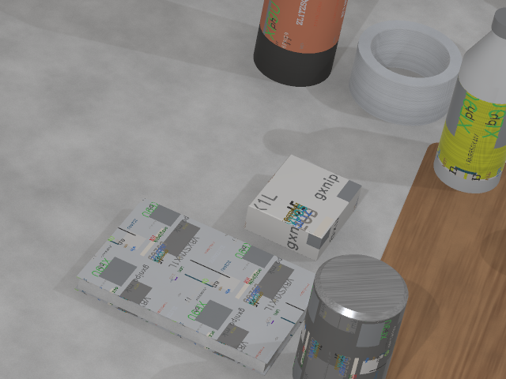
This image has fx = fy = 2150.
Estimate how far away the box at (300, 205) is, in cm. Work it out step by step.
Physical size ≈ 7.7 cm
Endpoints: (262, 188), (343, 225)
Size in the image = √((343 − 262)² + (225 − 188)²) = 89 px
Distance from the camera = focal length × physical size / size in the image = 2150 × 7.7 / 89 = 186.0 cm
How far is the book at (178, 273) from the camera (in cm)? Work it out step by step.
Physical size ≈ 17.5 cm
Endpoints: (106, 241), (297, 328)
Size in the image = √((297 − 106)² + (328 − 241)²) = 210 px
Distance from the camera = focal length × physical size / size in the image = 2150 × 17.5 / 210 = 179.2 cm
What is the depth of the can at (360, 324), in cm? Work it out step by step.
Physical size ≈ 7.3 cm
Endpoints: (306, 311), (397, 333)
Size in the image = √((397 − 306)² + (333 − 311)²) = 94 px
Distance from the camera = focal length × physical size / size in the image = 2150 × 7.3 / 94 = 167.0 cm
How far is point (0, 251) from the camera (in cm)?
178.9
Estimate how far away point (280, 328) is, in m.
1.751
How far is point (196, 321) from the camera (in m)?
1.742
